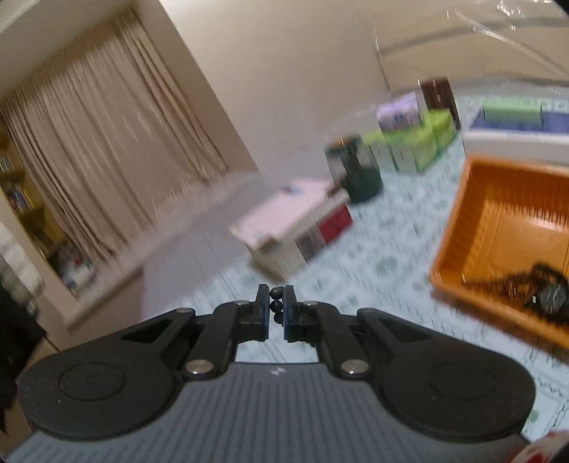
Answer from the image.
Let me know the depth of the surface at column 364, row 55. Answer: Approx. 149.7 centimetres.
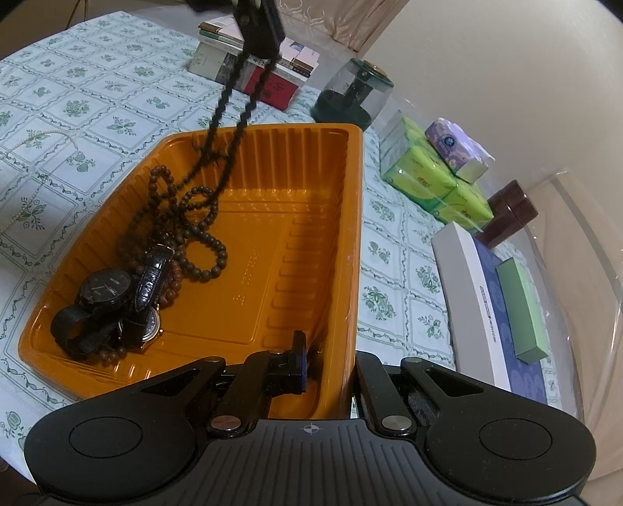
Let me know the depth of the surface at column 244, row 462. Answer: Approx. 4.2 centimetres.
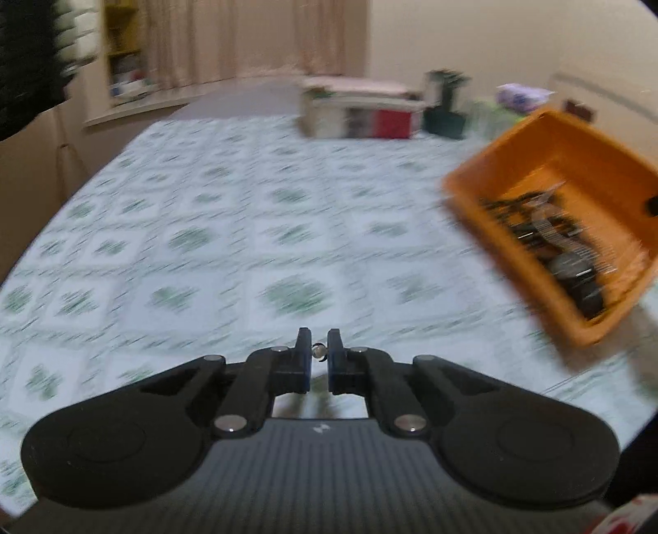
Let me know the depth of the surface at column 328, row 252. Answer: Approx. 27.7 centimetres.
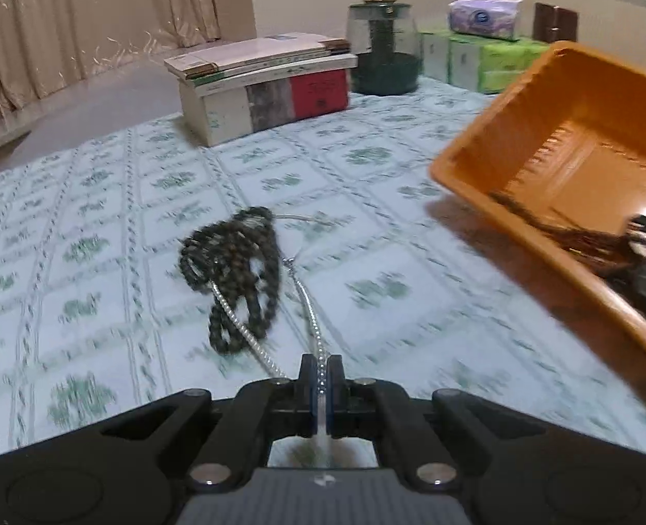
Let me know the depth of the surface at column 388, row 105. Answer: Approx. 51.4 centimetres.
